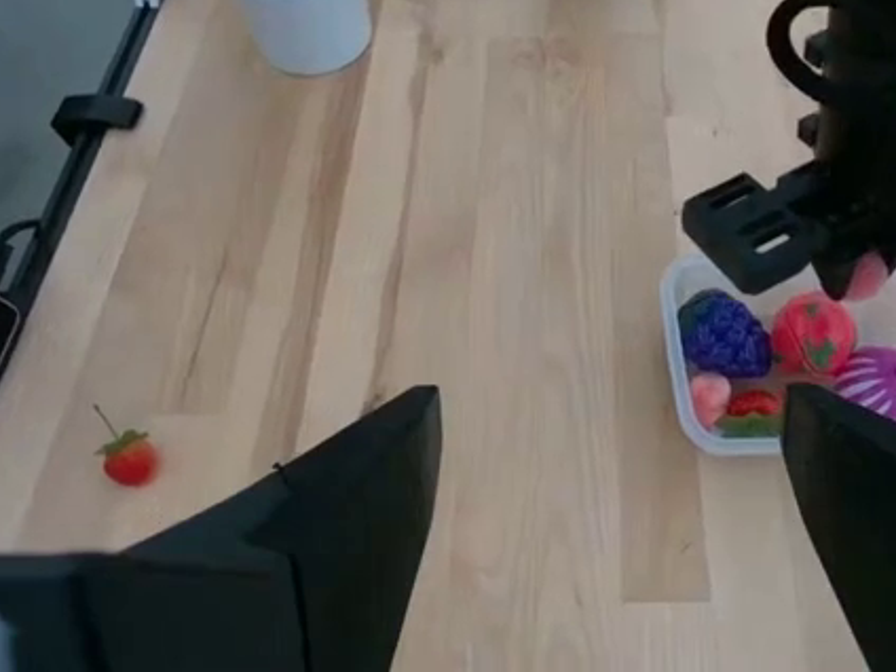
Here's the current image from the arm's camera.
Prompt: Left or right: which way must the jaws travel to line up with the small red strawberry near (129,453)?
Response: Left.

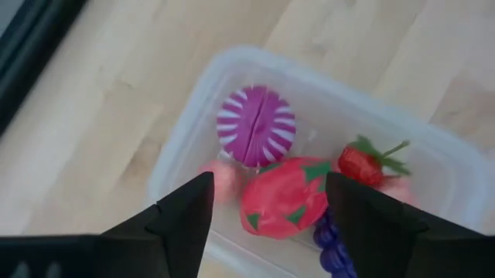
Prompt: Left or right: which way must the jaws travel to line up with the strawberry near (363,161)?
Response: Right.

